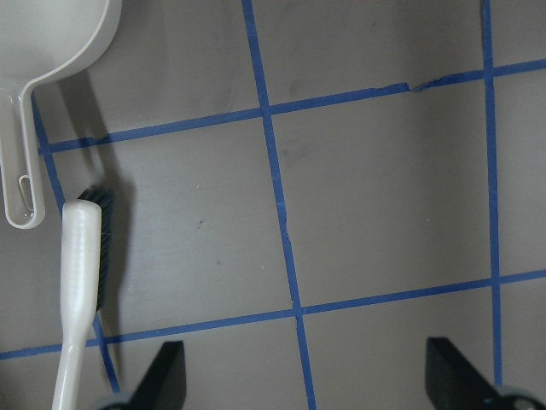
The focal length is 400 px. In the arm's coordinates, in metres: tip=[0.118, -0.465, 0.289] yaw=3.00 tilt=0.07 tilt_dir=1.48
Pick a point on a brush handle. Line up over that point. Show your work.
Brush handle: pixel (80, 243)
Where the gripper would land: (286, 213)
Offset right in the picture ≈ -0.206 m
Offset up in the picture ≈ -0.013 m
Picture right, in the arm's axes = (cos(yaw), sin(yaw)) = (cos(3.00), sin(3.00)) = (-0.990, 0.141)
Picture up, in the arm's axes = (-sin(yaw), cos(yaw)) = (-0.141, -0.990)
Move = offset right × picture right + offset up × picture up = -0.206 × (-0.990, 0.141) + (-0.013) × (-0.141, -0.990) = (0.206, -0.016) m
Goal = tip + move = (0.118, -0.465) + (0.206, -0.016) = (0.324, -0.481) m
Length of the move = √(0.206² + (-0.016)²) = 0.207 m
Lined up already (within 0.02 m)? 0.207 ≥ 0.02, so no
